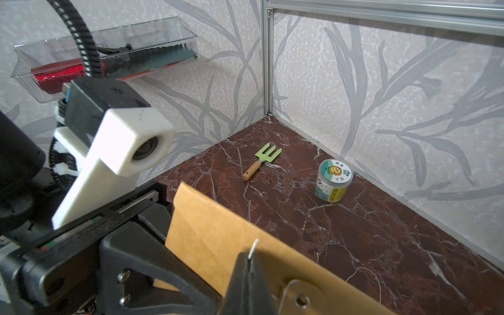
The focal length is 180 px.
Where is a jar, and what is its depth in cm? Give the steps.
Location: (335, 177)
Edge pixels: (326, 200), (339, 161)
Size in the image = sqrt((339 - 326)^2 + (200 - 161)^2) = 41 px
Real size: about 11.0 cm
Depth = focal length * real size / size in the image = 180 * 11.0 / 41 = 48.3 cm
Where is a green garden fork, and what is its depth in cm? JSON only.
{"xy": [263, 155], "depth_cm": 64.5}
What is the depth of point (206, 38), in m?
0.564
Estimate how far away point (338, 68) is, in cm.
51.5
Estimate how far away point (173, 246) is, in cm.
11.7
